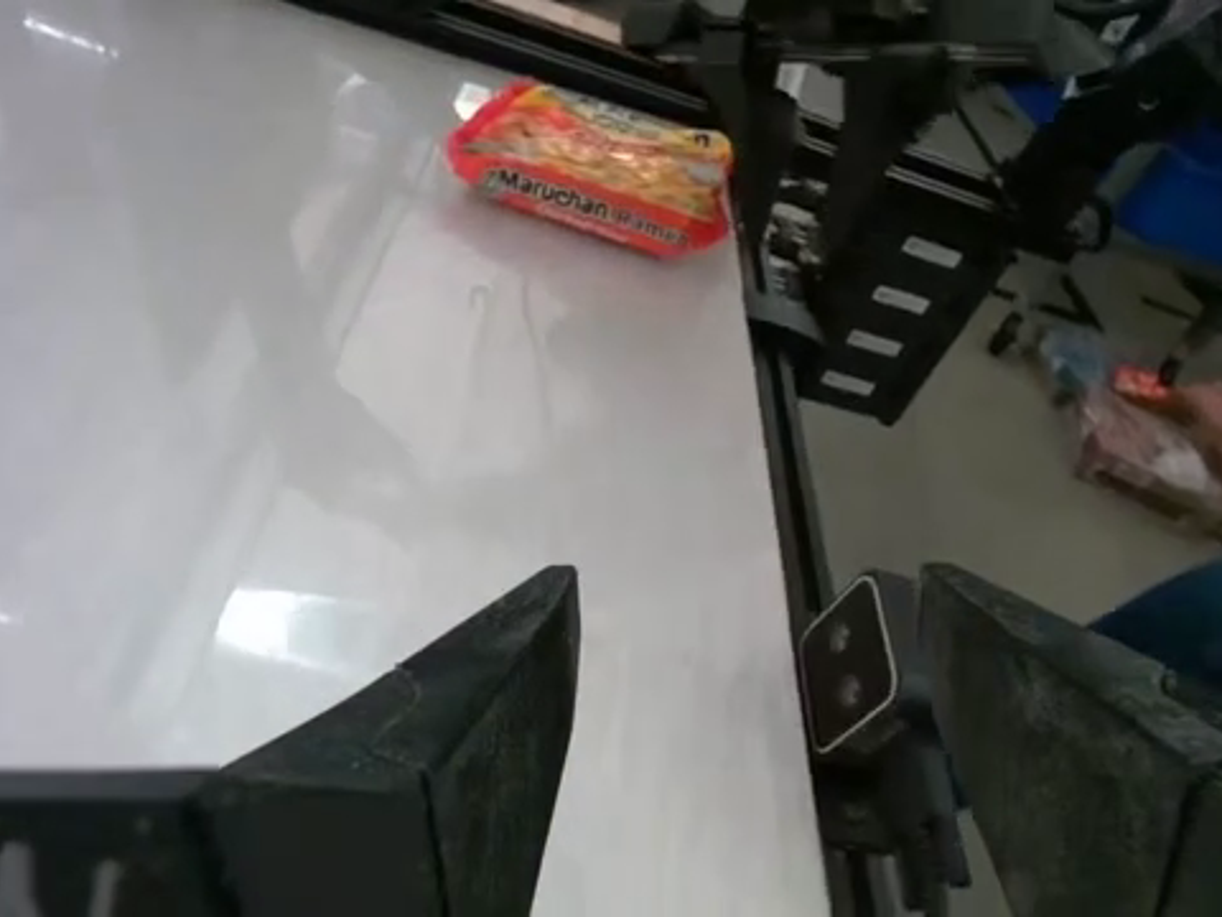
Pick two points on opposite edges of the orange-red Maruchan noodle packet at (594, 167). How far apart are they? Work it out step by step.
True span ≈ 12.9 cm
Edges: (460, 130), (722, 204)
Span in pixels = √((722 - 460)² + (204 - 130)²) = 272 px
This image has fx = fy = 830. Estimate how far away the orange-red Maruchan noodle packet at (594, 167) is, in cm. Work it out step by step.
Distance = focal length × true span / span in pixels = 830 × 12.9 / 272 = 39.4 cm
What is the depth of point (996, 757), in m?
0.084
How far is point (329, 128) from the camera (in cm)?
40.6
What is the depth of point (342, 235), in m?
0.350
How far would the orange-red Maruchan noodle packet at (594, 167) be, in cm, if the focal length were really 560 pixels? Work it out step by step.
Distance = focal length × true span / span in pixels = 560 × 12.9 / 272 = 26.6 cm
